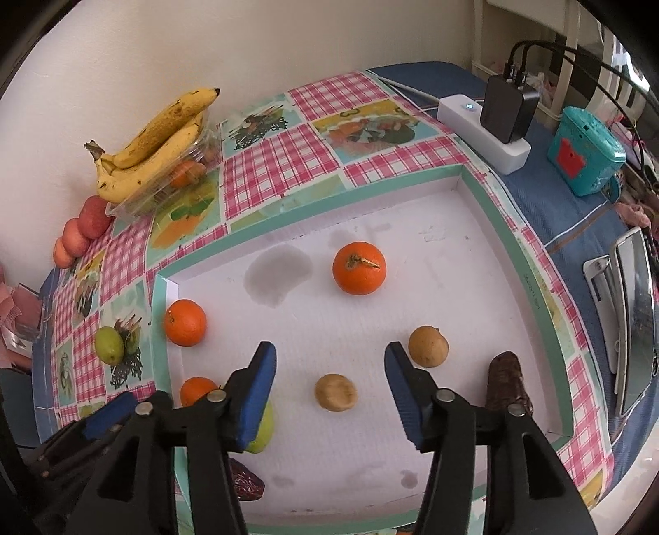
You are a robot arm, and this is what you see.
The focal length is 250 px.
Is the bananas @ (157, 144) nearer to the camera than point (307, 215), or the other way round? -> point (307, 215)
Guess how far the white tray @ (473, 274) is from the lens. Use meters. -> 0.168 metres
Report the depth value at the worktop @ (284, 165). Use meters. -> 0.243 metres
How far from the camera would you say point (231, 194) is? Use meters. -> 0.246 metres
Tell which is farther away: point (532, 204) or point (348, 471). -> point (532, 204)
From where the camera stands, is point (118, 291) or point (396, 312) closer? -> point (396, 312)
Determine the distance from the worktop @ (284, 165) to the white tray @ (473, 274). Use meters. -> 0.209 metres
